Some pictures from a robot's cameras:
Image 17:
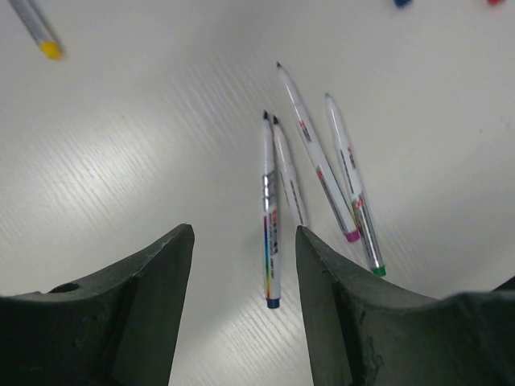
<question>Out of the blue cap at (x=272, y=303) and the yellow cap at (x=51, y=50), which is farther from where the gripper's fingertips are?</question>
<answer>the yellow cap</answer>
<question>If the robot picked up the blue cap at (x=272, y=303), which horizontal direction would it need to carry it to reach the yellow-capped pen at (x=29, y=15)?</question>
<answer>left</answer>
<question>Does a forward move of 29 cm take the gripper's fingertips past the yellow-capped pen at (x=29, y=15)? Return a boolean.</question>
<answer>true</answer>
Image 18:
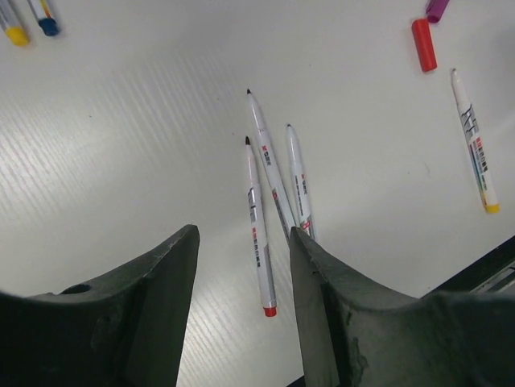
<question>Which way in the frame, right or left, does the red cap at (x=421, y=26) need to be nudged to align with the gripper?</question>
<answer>left</answer>
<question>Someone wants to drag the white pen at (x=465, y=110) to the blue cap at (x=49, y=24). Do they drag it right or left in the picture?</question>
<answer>left</answer>
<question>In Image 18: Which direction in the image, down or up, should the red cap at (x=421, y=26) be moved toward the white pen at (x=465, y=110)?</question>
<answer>down</answer>
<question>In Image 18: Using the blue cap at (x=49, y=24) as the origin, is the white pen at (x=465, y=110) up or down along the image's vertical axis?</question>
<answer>down</answer>
